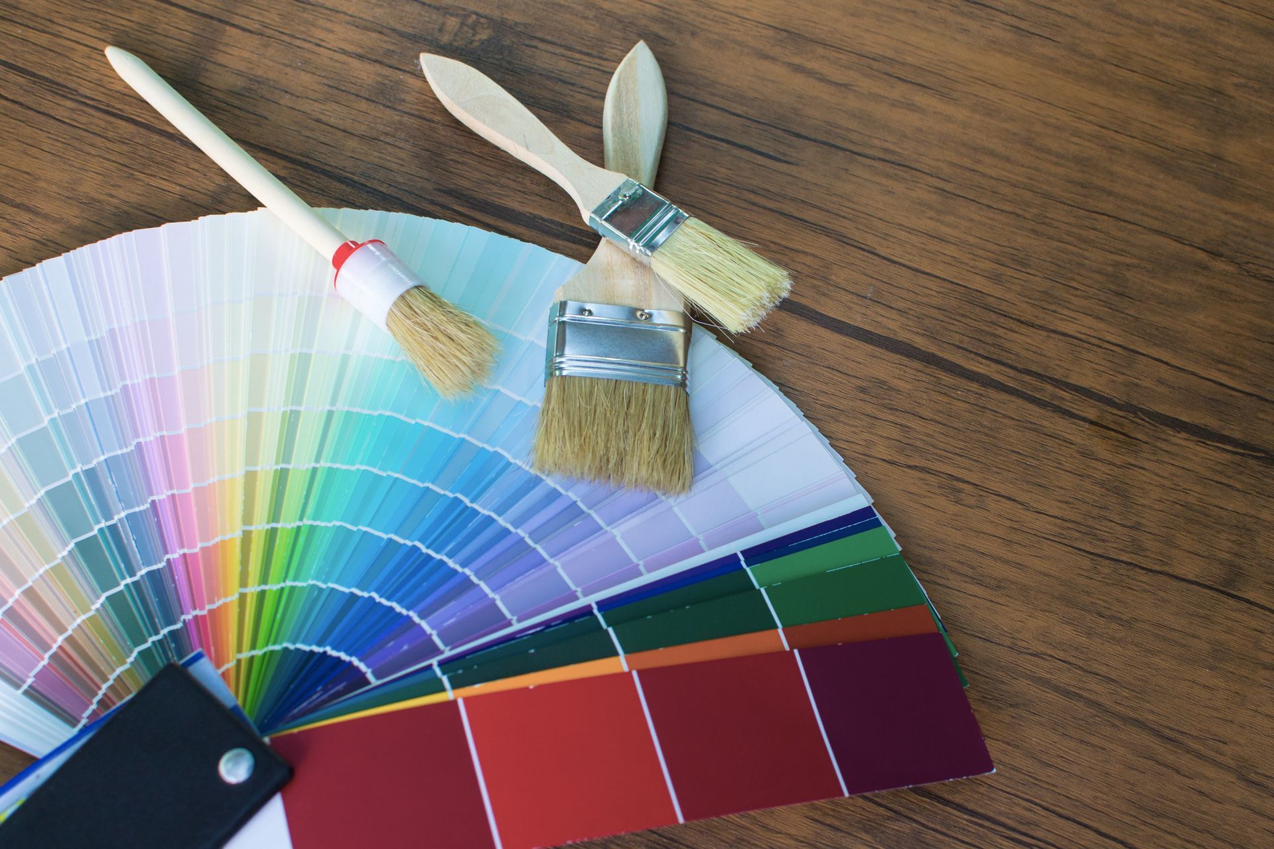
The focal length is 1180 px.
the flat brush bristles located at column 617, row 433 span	0.057 m
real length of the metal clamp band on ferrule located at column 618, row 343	0.053 m
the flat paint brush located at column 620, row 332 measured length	0.164 m
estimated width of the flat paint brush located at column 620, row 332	0.051 m
